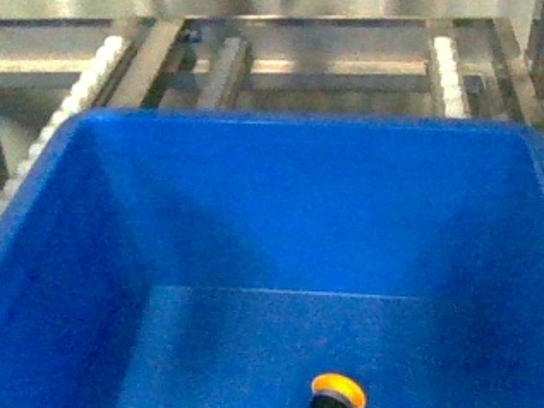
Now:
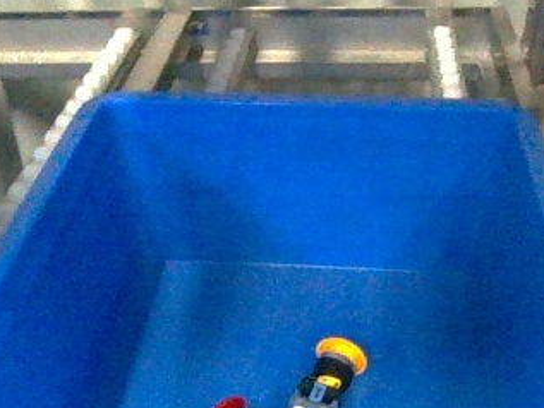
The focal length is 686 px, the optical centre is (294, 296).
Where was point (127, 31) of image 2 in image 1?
[118, 40]
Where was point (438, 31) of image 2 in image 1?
[439, 42]
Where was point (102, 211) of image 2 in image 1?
[83, 235]
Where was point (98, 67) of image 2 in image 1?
[87, 77]
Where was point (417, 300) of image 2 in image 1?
[419, 329]
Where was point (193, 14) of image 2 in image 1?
[185, 22]
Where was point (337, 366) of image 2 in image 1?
[333, 405]
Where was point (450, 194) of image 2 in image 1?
[454, 217]
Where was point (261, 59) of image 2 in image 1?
[257, 69]
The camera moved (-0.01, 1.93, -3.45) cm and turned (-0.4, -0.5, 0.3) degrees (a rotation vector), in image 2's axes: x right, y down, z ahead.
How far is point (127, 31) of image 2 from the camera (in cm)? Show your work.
Match in image 1: (118, 40)
Lens distortion: small
Without the rotation = (118, 40) rotated by (0.4, 0.5, -0.3) degrees = (123, 36)
Disparity in y = 36 - 31 = 5 px, too small to triangulate
Depth by eye ≈ 99.5 cm
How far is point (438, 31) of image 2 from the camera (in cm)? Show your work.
Match in image 1: (439, 42)
Lens distortion: small
Without the rotation = (439, 42) rotated by (0.4, 0.5, -0.3) degrees = (444, 35)
Disparity in x = 444 - 438 = 6 px, too small to triangulate
Depth by eye ≈ 99.1 cm
